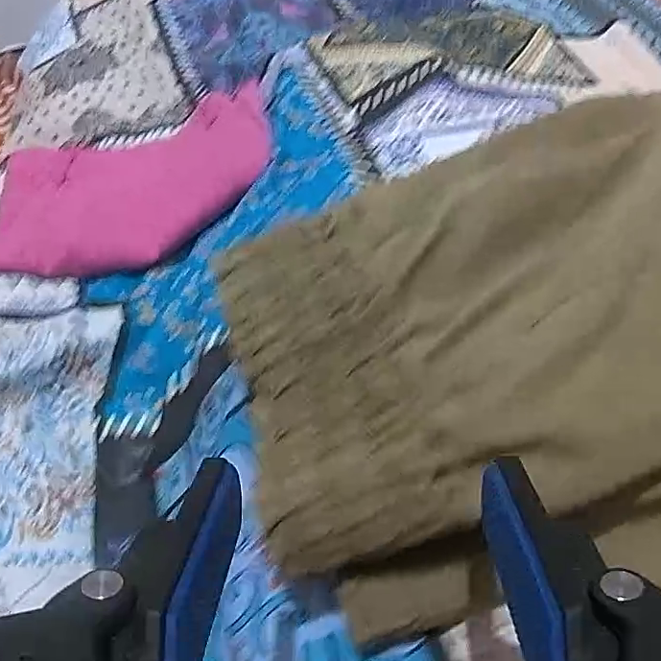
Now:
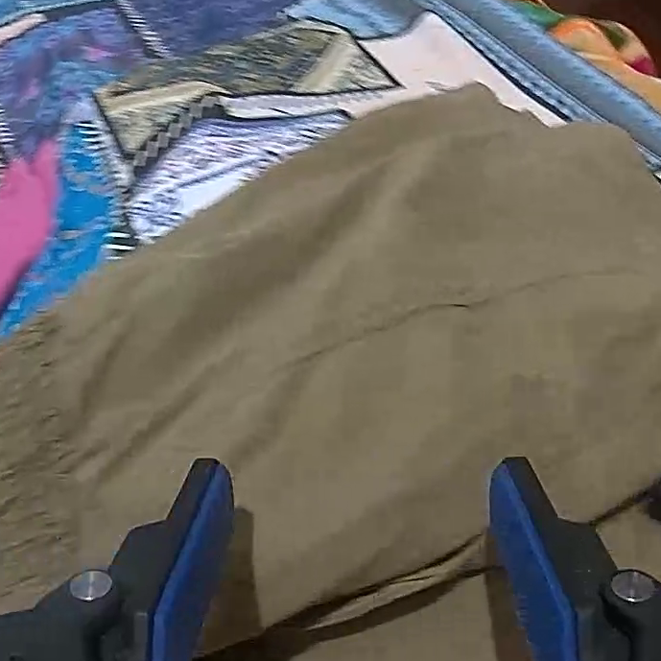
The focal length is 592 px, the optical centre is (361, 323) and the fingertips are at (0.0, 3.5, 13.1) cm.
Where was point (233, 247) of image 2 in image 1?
[525, 180]
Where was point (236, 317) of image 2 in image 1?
[535, 240]
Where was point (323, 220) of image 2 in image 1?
[607, 168]
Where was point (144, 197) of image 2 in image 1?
[381, 138]
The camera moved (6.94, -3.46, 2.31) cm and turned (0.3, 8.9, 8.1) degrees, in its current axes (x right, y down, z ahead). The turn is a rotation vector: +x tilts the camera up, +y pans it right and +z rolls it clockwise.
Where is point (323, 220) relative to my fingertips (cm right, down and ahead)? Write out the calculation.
In image 1: (607, 168)
Lens distortion: too large to triangulate
Depth ≈ 21.2 cm
Right of the camera = (x - centre x) * depth / focal length = (323 - 361) * 21.2 / 592 = -1.4 cm
Down from the camera = (y - centre y) * depth / focal length = (220 - 323) * 21.2 / 592 = -3.7 cm
Offset = (right, down, depth) - fingertips = (-1.4, -3.7, 21.2) - (0.0, 3.5, 13.1) = (-1.4, -7.2, 8.1) cm
Is that point where the fingertips would close? no
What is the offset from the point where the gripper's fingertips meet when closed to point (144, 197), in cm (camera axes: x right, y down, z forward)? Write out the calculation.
In image 1: (381, 138)
Lens distortion: too large to triangulate
Depth ≈ 31.8 cm
Right of the camera ≈ -12.5 cm
Down from the camera ≈ -7.3 cm
Offset = (right, down, depth) - fingertips = (-12.5, -7.3, 31.8) - (0.0, 3.5, 13.1) = (-12.5, -10.8, 18.7) cm
Is that point where the fingertips would close? no
